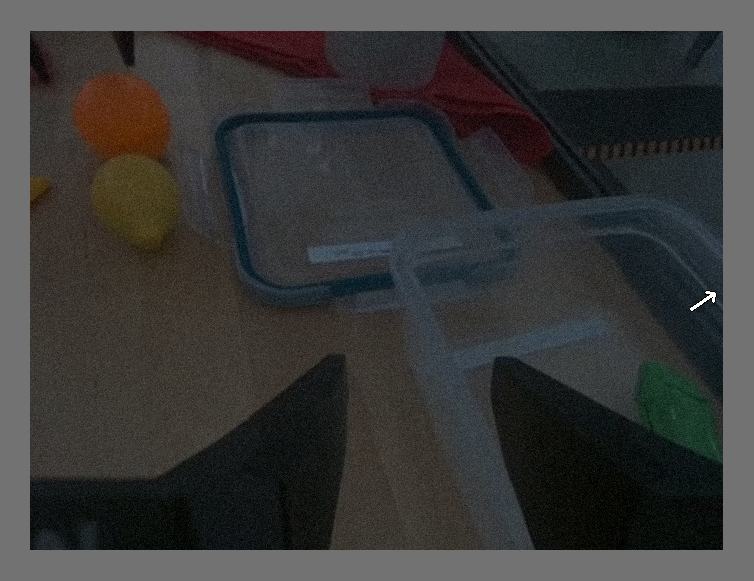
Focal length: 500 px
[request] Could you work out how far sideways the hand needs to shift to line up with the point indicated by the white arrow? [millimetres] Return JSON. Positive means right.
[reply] {"right_mm": 161}
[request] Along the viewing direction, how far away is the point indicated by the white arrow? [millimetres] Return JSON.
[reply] {"answer_mm": 245}
